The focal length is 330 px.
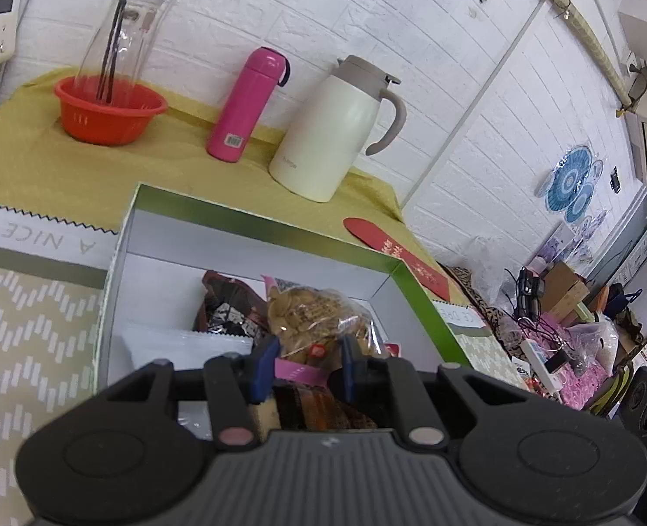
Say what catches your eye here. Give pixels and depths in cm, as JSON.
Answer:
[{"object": "white packet", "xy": [188, 348], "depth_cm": 16.4}, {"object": "dark wrapped snack", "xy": [227, 305], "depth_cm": 22.2}, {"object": "green-rimmed box", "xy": [253, 230], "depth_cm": 26.7}]

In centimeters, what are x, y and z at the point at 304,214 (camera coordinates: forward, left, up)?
(50.4, 2.9, 7.6)

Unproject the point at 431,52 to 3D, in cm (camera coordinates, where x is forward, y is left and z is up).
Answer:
(54.6, -22.1, 44.1)

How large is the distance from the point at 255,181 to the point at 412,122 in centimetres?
38.5

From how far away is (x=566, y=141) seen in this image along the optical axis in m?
0.831

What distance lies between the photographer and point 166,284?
0.241 m

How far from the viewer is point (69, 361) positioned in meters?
0.147

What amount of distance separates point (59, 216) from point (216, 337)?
20.0cm

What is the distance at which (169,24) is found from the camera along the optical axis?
378mm

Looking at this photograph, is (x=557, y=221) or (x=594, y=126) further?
(x=557, y=221)

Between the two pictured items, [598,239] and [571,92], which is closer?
[571,92]

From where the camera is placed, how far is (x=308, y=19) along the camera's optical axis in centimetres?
44.9

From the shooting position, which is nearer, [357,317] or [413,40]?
[357,317]

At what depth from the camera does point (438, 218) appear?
0.878 metres

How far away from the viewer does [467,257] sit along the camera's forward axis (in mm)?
1023

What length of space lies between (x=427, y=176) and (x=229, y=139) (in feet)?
1.619

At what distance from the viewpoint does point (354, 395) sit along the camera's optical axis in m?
0.100

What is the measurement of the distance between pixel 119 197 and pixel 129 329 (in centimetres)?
19.9
